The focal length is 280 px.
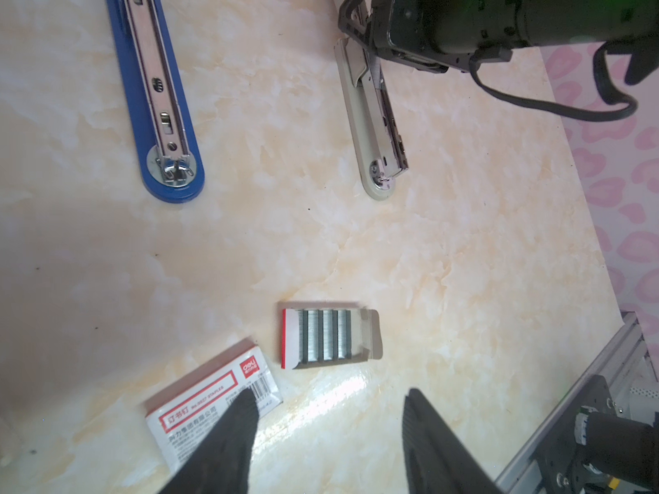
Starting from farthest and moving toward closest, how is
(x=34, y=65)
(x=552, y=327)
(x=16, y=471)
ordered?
(x=552, y=327)
(x=34, y=65)
(x=16, y=471)

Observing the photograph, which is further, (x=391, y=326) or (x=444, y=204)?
(x=444, y=204)

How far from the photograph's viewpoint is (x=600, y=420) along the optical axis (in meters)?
0.337

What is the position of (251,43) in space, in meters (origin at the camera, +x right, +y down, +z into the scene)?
(-0.066, -0.159, 0.230)

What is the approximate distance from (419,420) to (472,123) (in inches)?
15.47

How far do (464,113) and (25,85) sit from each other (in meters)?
0.417

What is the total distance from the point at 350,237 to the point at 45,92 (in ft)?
0.714

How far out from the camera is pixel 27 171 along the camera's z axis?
0.151 metres

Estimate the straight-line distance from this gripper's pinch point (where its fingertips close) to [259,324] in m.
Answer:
0.114

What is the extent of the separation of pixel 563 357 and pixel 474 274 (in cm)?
20.4

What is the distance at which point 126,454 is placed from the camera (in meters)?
0.151

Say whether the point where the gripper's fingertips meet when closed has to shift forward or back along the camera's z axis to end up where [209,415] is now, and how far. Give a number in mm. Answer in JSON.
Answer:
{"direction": "forward", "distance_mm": 69}

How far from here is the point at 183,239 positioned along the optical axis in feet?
0.598

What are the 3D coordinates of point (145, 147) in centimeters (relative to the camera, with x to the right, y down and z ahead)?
(-11.6, -5.9, 17.4)

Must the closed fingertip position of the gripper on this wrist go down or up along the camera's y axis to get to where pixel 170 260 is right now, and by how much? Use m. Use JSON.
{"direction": "up", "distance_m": 0.042}

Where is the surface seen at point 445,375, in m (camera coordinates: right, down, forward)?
(0.114, 0.119, 0.273)

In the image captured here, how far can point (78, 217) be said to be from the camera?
0.519 ft

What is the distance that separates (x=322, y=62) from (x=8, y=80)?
0.220m

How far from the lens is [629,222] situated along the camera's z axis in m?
0.519

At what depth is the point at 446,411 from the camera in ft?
0.875

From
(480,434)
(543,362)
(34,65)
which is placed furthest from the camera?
(543,362)

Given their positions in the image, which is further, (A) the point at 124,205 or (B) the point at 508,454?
(B) the point at 508,454

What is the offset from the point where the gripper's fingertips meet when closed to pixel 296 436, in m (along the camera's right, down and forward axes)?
(-0.022, 0.075, 0.102)

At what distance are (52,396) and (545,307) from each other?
50.2 centimetres

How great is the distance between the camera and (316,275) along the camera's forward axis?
225 mm

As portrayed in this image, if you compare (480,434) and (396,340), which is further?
(480,434)

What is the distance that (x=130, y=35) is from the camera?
0.576 ft
